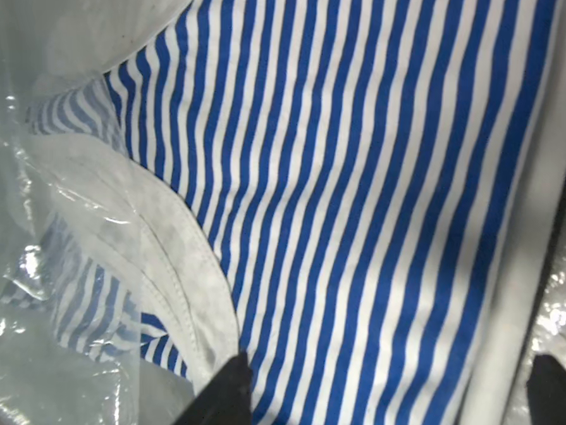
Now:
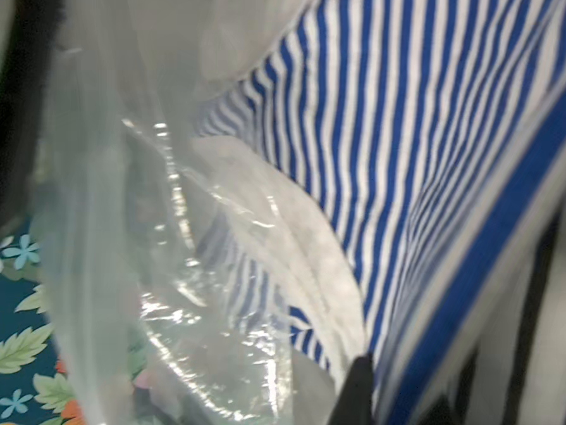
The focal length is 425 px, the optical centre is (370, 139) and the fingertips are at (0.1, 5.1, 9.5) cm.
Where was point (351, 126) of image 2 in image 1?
[226, 121]
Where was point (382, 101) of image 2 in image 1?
[260, 98]
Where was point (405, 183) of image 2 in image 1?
[277, 173]
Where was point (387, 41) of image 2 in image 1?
[267, 45]
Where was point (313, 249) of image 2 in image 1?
[176, 247]
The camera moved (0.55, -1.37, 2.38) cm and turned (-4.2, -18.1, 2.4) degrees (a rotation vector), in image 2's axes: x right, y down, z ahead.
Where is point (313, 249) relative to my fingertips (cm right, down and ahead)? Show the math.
In image 1: (176, 247)
Lens distortion: small
Corrected for the turn = (176, 247) rotated by (4.2, 18.1, -2.4) degrees = (327, 211)
Parallax in y = 211 - 249 = -38 px
Pixels from centre = 211 - 139 = 72 px
Depth = (focal length × move down - pixels from centre × move ahead) / parallax = (425 × (-1.37) - 72 × 2.38) / (-38) = (-582.25 - 171.36) / (-38) = -753.61 / (-38) = 19.8 cm
Right of the camera ≈ -2.6 cm
Down from the camera ≈ 4.8 cm
From the fingertips = (right, down, depth) - fingertips = (-2.6, 4.8, 19.8) - (0.1, 5.1, 9.5) = (-2.7, -0.3, 10.3) cm
Between the fingers? no
